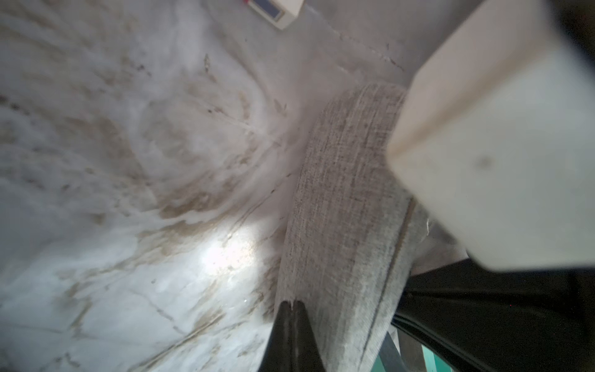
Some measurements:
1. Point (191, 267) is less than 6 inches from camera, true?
yep
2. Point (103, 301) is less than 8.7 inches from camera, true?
yep
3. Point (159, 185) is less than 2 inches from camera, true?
nope
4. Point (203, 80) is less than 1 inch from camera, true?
nope
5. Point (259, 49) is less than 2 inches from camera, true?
nope
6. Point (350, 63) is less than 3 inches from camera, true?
nope
